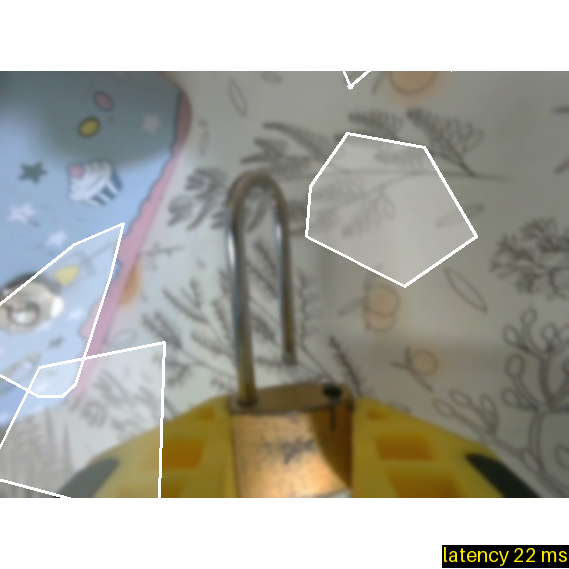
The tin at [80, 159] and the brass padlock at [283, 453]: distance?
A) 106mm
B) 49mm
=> A) 106mm
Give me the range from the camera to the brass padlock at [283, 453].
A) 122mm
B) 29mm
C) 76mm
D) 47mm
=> C) 76mm
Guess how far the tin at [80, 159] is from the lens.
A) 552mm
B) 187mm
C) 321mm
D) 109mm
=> D) 109mm
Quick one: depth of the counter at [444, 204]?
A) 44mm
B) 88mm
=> B) 88mm
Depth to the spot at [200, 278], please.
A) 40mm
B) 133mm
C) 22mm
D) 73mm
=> B) 133mm
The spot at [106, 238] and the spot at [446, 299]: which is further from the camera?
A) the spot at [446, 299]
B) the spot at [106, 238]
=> B) the spot at [106, 238]
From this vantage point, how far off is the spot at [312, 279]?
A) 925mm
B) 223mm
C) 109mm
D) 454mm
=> C) 109mm
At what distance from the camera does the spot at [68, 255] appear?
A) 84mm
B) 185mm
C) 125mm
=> C) 125mm
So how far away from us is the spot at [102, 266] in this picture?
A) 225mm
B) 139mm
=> B) 139mm
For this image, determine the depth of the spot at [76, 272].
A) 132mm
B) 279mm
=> A) 132mm
